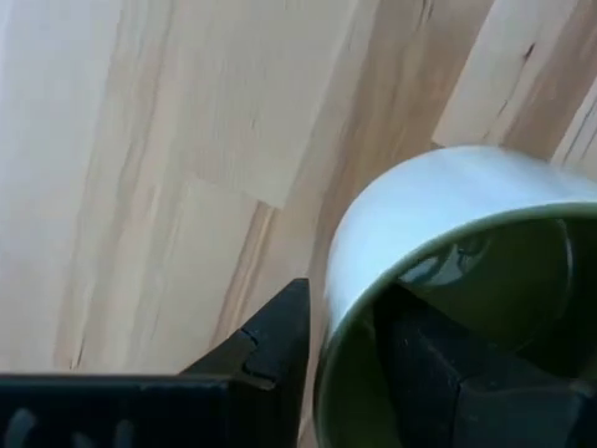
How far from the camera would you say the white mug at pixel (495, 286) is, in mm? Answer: 152 mm.
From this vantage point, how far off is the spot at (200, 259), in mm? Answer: 181 mm.
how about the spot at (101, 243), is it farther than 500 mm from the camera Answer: No.
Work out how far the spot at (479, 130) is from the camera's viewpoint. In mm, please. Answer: 149 mm.
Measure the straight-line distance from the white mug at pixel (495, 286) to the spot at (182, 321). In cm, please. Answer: 13.7 cm.
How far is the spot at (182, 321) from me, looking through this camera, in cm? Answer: 19.0 cm.
